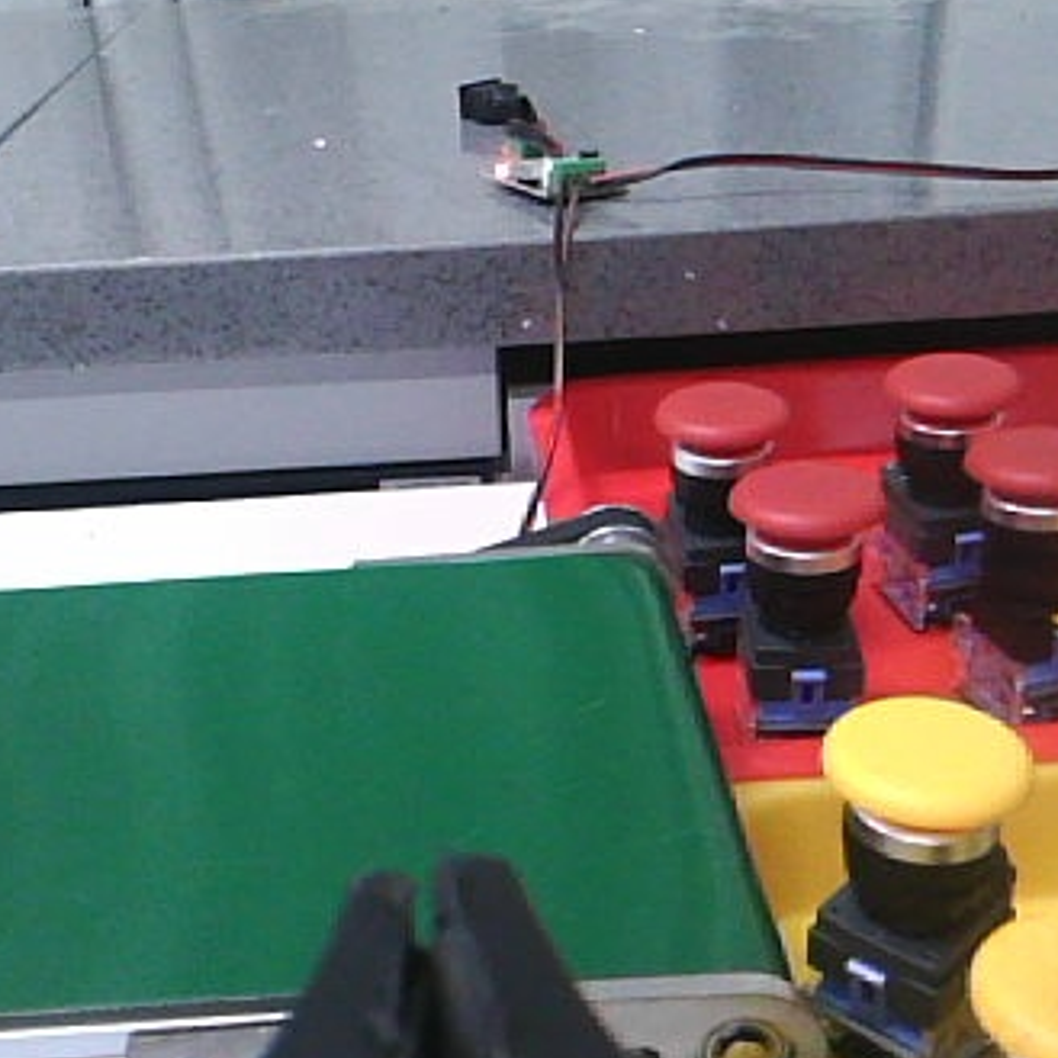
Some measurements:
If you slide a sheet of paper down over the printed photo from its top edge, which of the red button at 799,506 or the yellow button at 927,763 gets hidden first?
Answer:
The red button
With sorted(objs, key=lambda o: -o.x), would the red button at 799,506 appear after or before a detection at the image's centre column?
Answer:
Before
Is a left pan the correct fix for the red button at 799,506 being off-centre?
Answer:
No
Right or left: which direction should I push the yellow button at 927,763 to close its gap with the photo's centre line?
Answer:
Left
